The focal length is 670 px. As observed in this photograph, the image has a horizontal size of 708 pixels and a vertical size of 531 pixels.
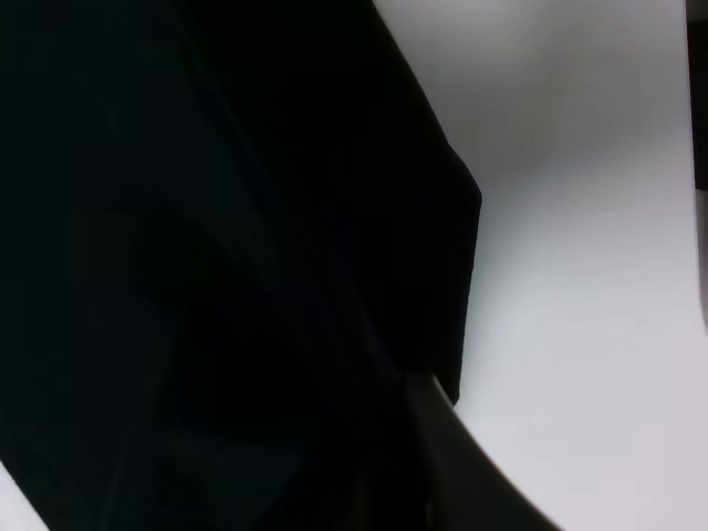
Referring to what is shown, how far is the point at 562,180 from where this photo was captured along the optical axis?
0.227 m

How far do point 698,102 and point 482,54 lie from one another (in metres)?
0.071

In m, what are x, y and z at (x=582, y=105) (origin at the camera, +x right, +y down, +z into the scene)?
(0.076, -0.052, 0.224)

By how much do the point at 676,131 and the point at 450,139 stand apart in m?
0.073

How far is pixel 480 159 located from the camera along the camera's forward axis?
0.228m

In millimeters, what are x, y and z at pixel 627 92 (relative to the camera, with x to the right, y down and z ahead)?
(90, -55, 222)

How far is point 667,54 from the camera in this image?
0.220 m

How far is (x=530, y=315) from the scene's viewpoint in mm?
234

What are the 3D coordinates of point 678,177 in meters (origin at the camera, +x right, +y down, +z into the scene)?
(0.108, -0.028, 0.225)

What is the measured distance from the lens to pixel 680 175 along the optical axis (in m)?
0.224

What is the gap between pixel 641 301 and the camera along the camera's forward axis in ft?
0.756

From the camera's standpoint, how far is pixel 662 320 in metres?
0.231

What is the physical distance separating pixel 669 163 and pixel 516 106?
2.12 inches

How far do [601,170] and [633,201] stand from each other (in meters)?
0.015

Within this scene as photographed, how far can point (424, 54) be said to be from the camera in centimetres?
22.5

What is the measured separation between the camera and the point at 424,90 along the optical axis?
0.226m

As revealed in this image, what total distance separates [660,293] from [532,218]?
5.0 centimetres
